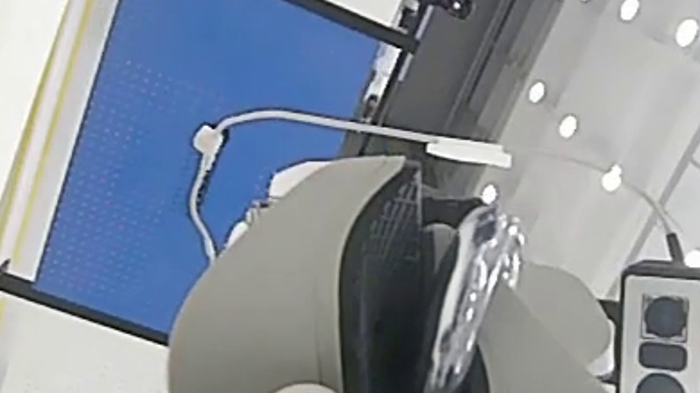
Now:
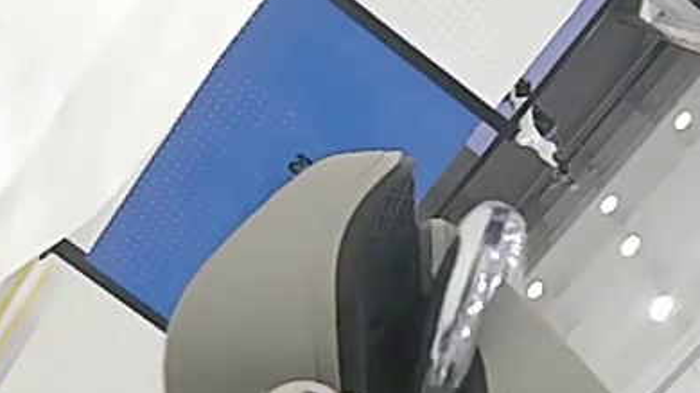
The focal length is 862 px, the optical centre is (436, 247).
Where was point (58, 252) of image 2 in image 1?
[4, 288]
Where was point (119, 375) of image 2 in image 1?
[107, 391]
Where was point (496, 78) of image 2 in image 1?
out of view
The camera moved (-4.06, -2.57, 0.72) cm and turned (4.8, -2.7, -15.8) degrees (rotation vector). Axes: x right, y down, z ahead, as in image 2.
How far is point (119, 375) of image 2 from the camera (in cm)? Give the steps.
Match in image 1: (107, 391)
Lens distortion: small
Without the rotation = (107, 391) rotated by (-4.8, 2.7, 15.8) degrees = (112, 372)
Parallax in x = 112 - 119 = -7 px, too small to triangulate
Depth ≈ 369.6 cm
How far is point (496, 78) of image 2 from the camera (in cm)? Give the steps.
Match in image 1: out of view, so can't triangulate
Depth ≈ 314.0 cm
